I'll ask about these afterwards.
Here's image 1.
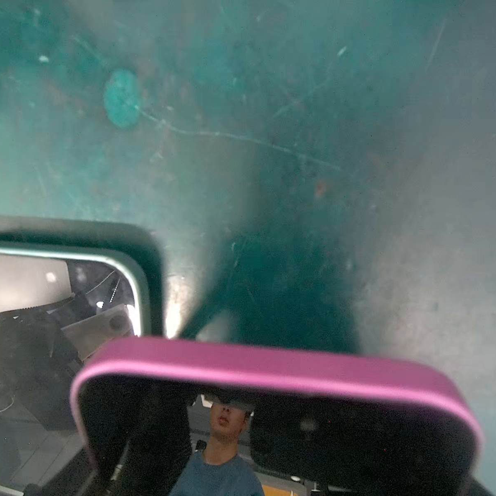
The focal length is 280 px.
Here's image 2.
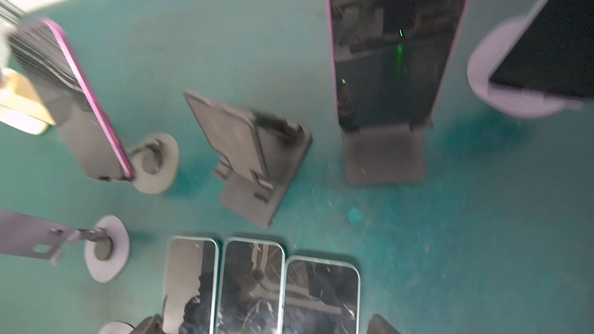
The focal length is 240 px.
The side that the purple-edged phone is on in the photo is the left.
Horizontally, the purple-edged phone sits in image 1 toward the right.
